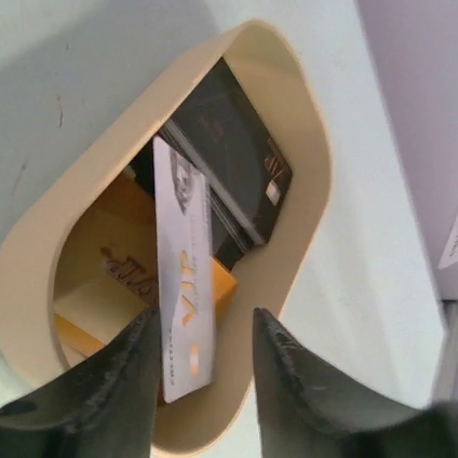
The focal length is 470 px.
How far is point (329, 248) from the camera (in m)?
0.343
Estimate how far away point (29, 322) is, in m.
0.127
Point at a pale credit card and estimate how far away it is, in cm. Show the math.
Pixel: (179, 183)
Opposite edges: (180, 156), (190, 391)
Apparent span = √((190 - 180)² + (391 - 156)²) = 235 px
True span ≈ 8.6 cm
Distance from the camera = focal length · true span / apparent span = 470 · 8.6 / 235 = 17.2 cm
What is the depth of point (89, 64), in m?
0.184
